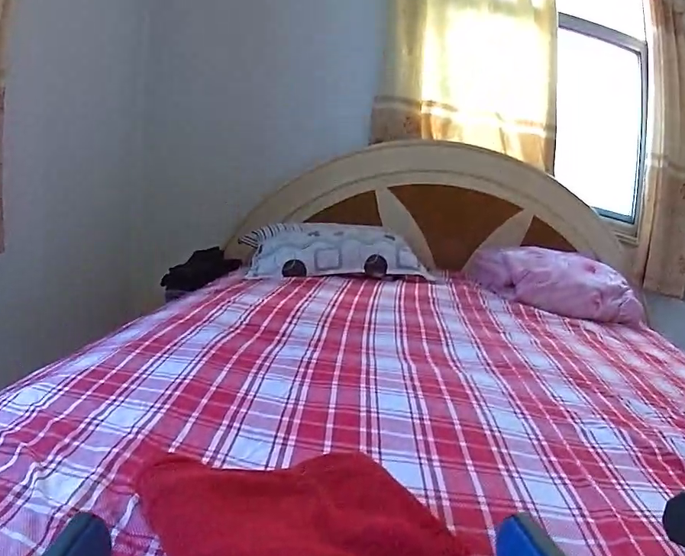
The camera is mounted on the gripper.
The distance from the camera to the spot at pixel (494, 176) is 187.7 centimeters.
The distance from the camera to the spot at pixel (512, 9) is 178.8 centimeters.
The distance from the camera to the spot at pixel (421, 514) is 31.6 centimeters.
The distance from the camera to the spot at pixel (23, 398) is 51.7 centimeters.
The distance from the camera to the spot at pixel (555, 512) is 41.4 centimeters.
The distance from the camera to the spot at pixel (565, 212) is 185.0 centimeters.
